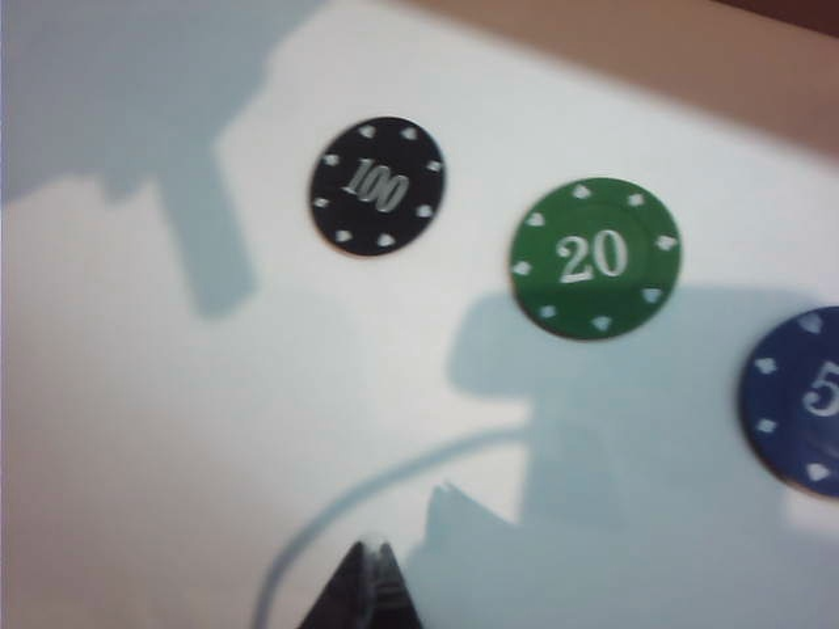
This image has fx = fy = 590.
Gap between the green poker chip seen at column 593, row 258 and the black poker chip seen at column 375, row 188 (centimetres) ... 2 centimeters
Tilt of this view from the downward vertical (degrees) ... 20 deg
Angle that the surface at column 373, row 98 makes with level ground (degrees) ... 0 deg
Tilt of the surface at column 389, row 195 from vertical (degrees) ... 89 deg
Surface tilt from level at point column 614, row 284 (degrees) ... 1 deg
